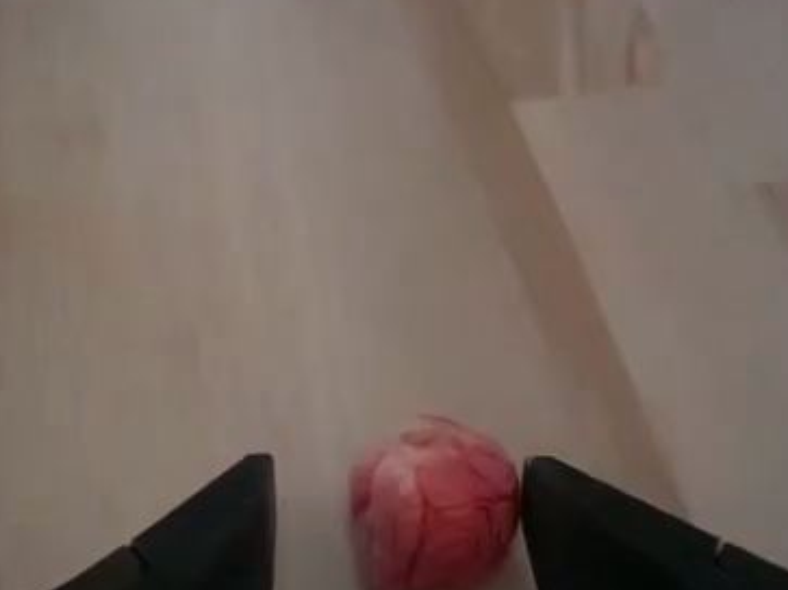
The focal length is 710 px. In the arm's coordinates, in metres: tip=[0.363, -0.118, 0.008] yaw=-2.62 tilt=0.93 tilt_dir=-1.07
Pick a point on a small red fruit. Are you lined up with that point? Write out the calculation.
Small red fruit: pixel (437, 508)
Spot straight below the gripper: (399, 493)
Error right in the image ≈ 0.004 m
Error up in the image ≈ -0.006 m
Image right, in the arm's axes = (cos(yaw), sin(yaw)) = (cos(-2.62), sin(-2.62)) = (-0.867, -0.498)
Image up, in the arm's axes = (-sin(yaw), cos(yaw)) = (0.498, -0.867)
Move = error right × image right + error up × image up = 0.004 × (-0.867, -0.498) + (-0.006) × (0.498, -0.867) = (-0.006, 0.003) m
New position = tip + move = (0.363, -0.118) + (-0.006, 0.003) = (0.357, -0.115) m
Distance to move = √((-0.006)² + 0.003²) = 0.007 m
Lined up (within 0.02 m)? 0.007 < 0.02, so yes
